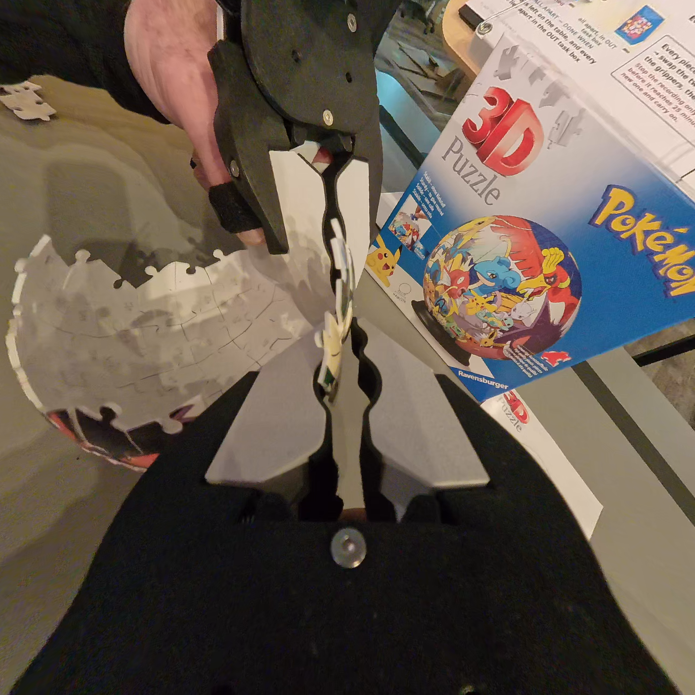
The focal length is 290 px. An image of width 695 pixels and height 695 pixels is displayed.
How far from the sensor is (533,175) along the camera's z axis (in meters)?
0.184

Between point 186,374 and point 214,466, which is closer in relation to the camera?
point 214,466

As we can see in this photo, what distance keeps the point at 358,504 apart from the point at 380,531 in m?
0.166

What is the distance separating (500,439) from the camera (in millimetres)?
74

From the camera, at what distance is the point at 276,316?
177 millimetres

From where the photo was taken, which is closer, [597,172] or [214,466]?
[214,466]

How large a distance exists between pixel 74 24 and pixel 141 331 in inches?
5.59

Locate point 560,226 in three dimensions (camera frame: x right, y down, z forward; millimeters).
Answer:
(136, -77, 186)

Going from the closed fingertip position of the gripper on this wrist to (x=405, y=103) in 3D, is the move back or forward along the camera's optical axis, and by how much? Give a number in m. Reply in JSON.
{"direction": "forward", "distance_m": 0.456}

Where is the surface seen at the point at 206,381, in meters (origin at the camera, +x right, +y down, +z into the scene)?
(-0.080, 0.020, 0.167)

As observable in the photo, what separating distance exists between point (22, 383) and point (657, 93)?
1.378 feet

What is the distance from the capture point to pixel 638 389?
0.439 metres

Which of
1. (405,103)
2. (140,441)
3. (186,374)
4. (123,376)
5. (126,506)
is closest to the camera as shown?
(126,506)

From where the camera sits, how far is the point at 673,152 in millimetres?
215

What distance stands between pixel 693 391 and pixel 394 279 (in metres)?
3.268

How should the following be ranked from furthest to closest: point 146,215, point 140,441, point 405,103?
point 405,103
point 146,215
point 140,441

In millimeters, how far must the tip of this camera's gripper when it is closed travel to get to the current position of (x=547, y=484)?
108

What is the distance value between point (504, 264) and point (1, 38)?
0.308 meters

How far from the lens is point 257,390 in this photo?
0.088 m

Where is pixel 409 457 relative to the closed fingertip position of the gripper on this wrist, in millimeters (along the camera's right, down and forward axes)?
(14, 41, -83)

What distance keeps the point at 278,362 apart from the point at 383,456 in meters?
0.049

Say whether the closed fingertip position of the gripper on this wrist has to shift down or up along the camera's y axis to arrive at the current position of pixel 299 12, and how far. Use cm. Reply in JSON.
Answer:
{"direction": "up", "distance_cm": 11.4}

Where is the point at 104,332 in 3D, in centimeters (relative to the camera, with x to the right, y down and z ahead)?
(-11.4, -0.7, 13.7)

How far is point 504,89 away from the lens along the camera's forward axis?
17.4 centimetres

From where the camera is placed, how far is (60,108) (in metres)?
0.252

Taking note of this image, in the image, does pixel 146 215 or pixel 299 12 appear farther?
pixel 146 215

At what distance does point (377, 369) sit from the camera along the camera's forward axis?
0.098 meters
